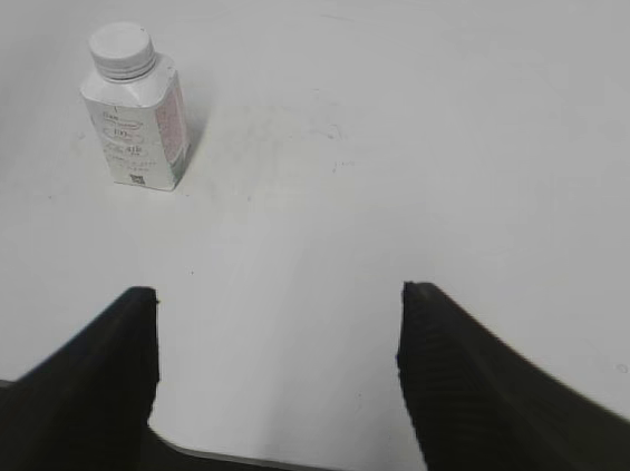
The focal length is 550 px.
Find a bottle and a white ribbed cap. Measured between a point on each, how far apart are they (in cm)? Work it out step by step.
Bottle: pixel (131, 91), depth ≈ 36.2 cm
White ribbed cap: pixel (120, 47), depth ≈ 35.1 cm
Difference across the image ≈ 2.6 cm
Depth difference = 36.2 - 35.1 = 1.1 cm
Straight-line distance = sqrt(difference across the image^2 + depth difference^2) = sqrt(2.6^2 + 1.1^2) = 2.8 cm
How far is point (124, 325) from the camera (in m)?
0.10
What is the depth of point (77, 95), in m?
0.50
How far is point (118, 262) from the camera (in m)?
0.40
